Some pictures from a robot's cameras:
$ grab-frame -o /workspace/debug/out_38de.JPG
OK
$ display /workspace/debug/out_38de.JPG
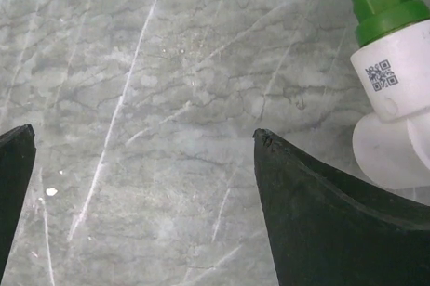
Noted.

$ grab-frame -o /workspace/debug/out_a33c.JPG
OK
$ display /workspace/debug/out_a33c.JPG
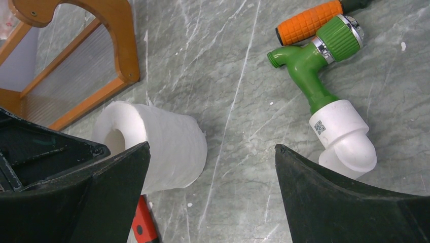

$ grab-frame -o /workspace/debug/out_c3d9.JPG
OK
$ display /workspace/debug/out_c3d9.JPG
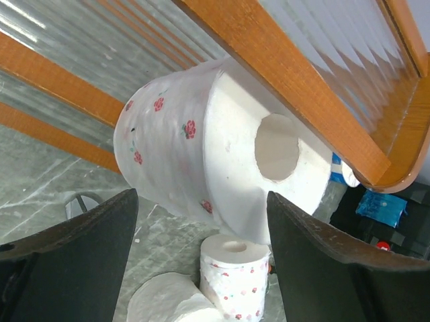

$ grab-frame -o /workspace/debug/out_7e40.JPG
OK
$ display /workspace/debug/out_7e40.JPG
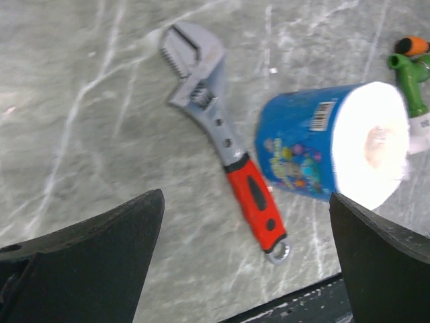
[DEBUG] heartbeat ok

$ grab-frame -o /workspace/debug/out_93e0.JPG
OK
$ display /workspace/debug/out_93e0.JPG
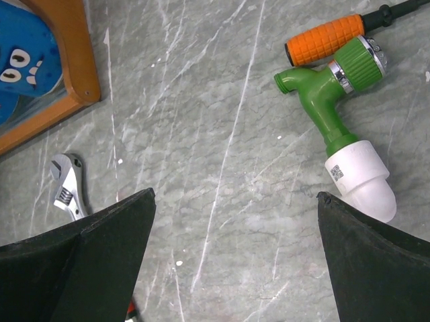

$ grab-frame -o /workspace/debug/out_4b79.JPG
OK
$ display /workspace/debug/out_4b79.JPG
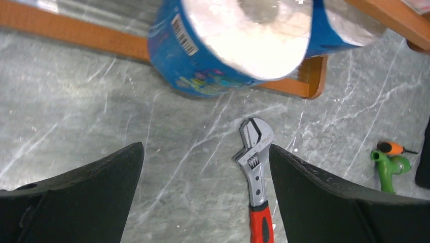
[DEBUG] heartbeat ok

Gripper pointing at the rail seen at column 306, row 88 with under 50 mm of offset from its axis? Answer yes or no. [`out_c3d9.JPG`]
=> No.
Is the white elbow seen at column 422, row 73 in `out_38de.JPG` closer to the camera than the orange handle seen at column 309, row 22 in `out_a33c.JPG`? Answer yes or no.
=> Yes.
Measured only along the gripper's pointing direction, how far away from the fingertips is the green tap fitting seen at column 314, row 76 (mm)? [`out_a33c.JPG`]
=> ~86 mm.
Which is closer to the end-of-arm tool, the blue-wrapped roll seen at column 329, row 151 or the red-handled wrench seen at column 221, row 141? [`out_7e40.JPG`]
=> The blue-wrapped roll.
